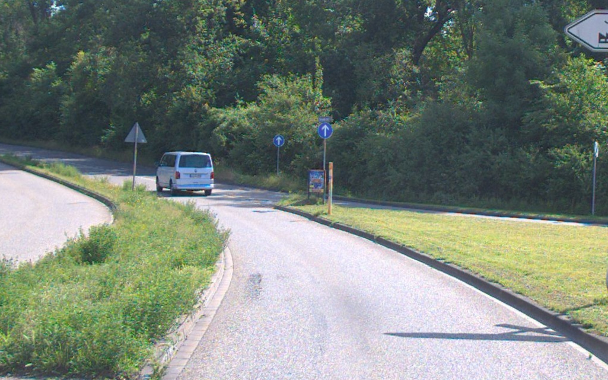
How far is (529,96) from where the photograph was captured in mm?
45556

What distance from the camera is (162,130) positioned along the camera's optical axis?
68.8 meters

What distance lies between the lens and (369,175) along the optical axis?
164 ft

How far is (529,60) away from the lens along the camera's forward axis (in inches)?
1797

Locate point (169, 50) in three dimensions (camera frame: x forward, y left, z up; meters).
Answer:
(70.64, 9.68, 9.68)

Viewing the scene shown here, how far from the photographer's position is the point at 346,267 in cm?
1831

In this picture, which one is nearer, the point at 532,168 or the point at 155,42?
the point at 532,168

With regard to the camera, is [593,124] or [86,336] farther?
[593,124]

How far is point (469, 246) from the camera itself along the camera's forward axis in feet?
73.1

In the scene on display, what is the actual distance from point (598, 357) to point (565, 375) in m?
1.13

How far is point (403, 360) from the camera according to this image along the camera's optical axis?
8.87 meters

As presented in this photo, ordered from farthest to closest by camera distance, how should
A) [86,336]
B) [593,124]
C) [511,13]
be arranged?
1. [511,13]
2. [593,124]
3. [86,336]

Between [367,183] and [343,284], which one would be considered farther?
[367,183]

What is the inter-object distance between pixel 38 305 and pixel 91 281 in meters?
2.37

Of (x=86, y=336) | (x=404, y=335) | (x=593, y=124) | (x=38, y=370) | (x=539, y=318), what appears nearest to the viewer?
(x=38, y=370)

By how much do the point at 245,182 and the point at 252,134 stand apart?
439 cm

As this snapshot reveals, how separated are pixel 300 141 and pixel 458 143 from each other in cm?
1029

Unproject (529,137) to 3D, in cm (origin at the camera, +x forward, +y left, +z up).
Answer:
(4463, -1070, 239)

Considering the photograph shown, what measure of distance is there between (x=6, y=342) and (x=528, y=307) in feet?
23.0

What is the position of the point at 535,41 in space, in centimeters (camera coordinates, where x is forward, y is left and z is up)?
(4672, -1153, 704)

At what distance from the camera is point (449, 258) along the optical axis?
18.9 metres

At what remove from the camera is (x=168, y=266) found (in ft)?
43.4

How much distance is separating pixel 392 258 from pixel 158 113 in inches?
1980
